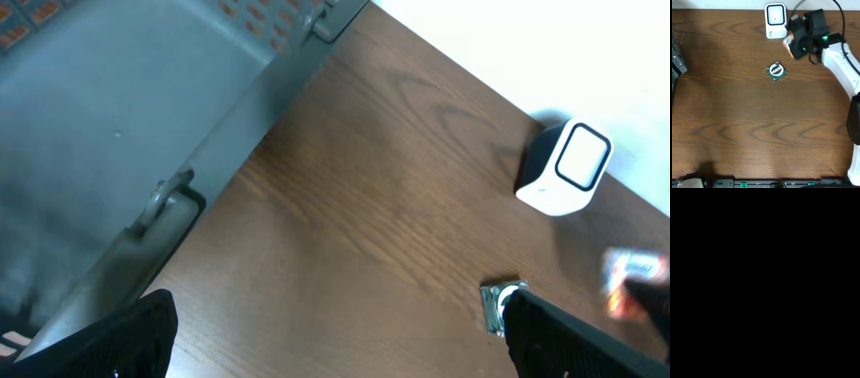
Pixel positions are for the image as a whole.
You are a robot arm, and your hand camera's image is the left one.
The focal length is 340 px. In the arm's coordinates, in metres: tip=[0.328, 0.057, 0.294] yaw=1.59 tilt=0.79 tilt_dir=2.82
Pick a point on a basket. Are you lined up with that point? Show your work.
Basket: at (125, 126)
Going straight down, the gripper lands at: (246, 291)
Error right in the picture ≈ -0.144 m
Error up in the picture ≈ 0.173 m
Picture right, in the arm's axes = (cos(yaw), sin(yaw)) = (cos(1.59), sin(1.59)) = (-0.019, 1.000)
Picture up, in the arm's axes = (-sin(yaw), cos(yaw)) = (-1.000, -0.019)
Move = error right × picture right + error up × picture up = -0.144 × (-0.019, 1.000) + 0.173 × (-1.000, -0.019) = (-0.170, -0.147) m
Goal = tip + move = (0.328, 0.057) + (-0.170, -0.147) = (0.158, -0.090) m
Distance to move = √((-0.170)² + (-0.147)²) = 0.225 m
Lined up (within 0.02 m)? 0.225 ≥ 0.02, so no
